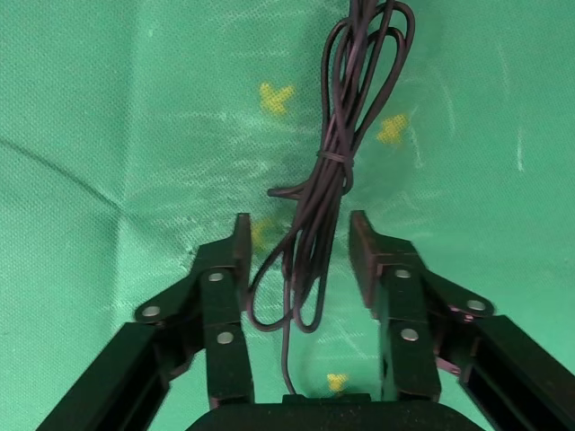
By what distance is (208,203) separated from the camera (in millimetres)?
168

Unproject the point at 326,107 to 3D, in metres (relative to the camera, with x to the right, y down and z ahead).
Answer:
(0.016, -0.044, 0.160)

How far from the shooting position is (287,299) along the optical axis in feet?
0.600

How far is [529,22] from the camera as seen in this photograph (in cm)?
17.8

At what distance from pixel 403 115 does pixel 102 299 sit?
156 millimetres

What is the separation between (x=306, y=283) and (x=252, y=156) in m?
0.060

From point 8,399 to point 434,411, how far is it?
0.191 meters

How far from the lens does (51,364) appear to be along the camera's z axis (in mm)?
172

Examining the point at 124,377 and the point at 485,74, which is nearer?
the point at 124,377

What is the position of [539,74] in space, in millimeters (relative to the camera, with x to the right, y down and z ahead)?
(118, -66, 187)

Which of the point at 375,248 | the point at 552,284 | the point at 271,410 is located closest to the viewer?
the point at 271,410

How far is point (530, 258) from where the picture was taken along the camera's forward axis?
218 mm

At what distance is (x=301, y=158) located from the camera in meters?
0.172

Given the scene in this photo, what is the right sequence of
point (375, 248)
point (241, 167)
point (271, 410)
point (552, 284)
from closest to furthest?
point (271, 410), point (375, 248), point (241, 167), point (552, 284)

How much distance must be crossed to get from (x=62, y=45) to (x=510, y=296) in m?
0.248

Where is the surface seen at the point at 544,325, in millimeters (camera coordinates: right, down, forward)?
(154, 66, 236)

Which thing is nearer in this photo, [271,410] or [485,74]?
[271,410]

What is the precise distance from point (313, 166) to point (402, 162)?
4.3 centimetres

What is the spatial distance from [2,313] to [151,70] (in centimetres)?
12.0

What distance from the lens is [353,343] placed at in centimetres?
20.7

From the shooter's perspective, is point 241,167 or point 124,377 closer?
point 124,377

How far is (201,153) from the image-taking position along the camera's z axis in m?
0.161

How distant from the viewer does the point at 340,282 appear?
194mm
